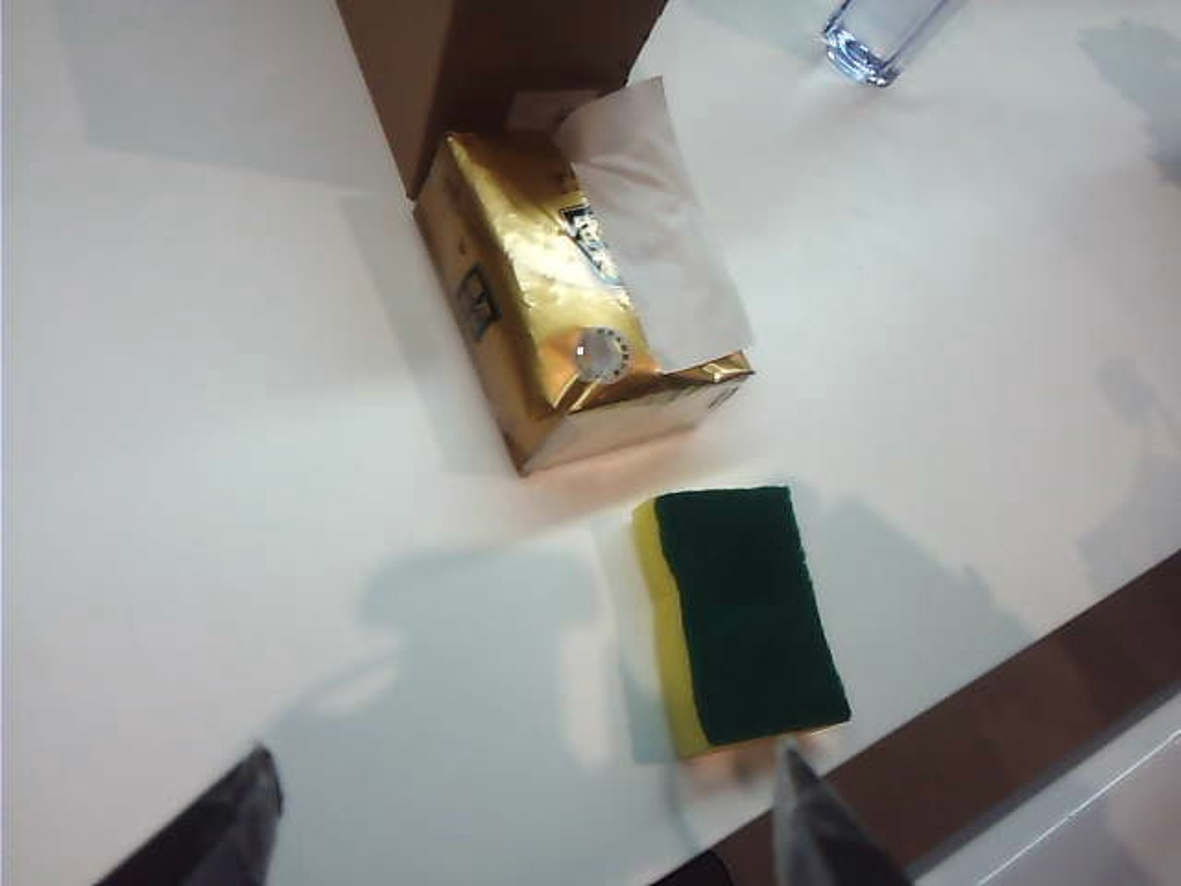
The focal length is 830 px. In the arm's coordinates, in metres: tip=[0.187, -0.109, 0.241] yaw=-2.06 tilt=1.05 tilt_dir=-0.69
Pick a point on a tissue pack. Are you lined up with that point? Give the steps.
Tissue pack: at (576, 386)
Where the gripper would land if lowered vertically: (351, 866)
Error right in the picture ≈ 0.051 m
Error up in the picture ≈ 0.163 m
Picture right, in the arm's axes = (cos(yaw), sin(yaw)) = (cos(-2.06), sin(-2.06)) = (-0.470, -0.883)
Picture up, in the arm's axes = (-sin(yaw), cos(yaw)) = (0.883, -0.470)
Move = error right * picture right + error up * picture up = 0.051 * (-0.470, -0.883) + 0.163 * (0.883, -0.470) = (0.120, -0.122) m
New position = tip + move = (0.187, -0.109) + (0.120, -0.122) = (0.307, -0.231) m
Distance to move = sqrt(0.120^2 + (-0.122)^2) = 0.171 m
Lined up (within 0.02 m)? 0.171 >= 0.02, so no
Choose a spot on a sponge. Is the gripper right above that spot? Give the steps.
Sponge: at (748, 672)
Where the gripper would land if lowered vertically: (351, 866)
Error right in the picture ≈ 0.140 m
Error up in the picture ≈ 0.072 m
Picture right, in the arm's axes = (cos(yaw), sin(yaw)) = (cos(-2.06), sin(-2.06)) = (-0.470, -0.883)
Picture up, in the arm's axes = (-sin(yaw), cos(yaw)) = (0.883, -0.470)
Move = error right * picture right + error up * picture up = 0.140 * (-0.470, -0.883) + 0.072 * (0.883, -0.470) = (-0.002, -0.157) m
New position = tip + move = (0.187, -0.109) + (-0.002, -0.157) = (0.185, -0.266) m
Distance to move = sqrt((-0.002)^2 + (-0.157)^2) = 0.157 m
Lined up (within 0.02 m)? 0.157 >= 0.02, so no
